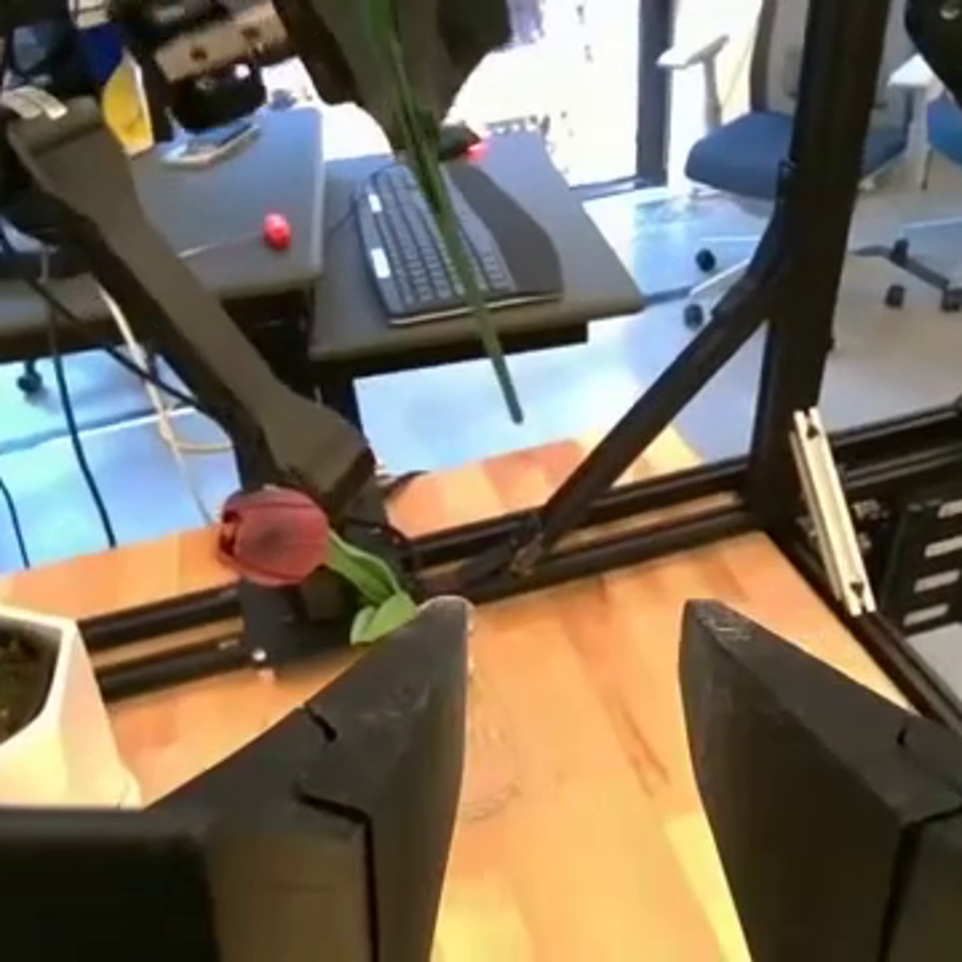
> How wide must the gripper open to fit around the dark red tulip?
7.4 cm
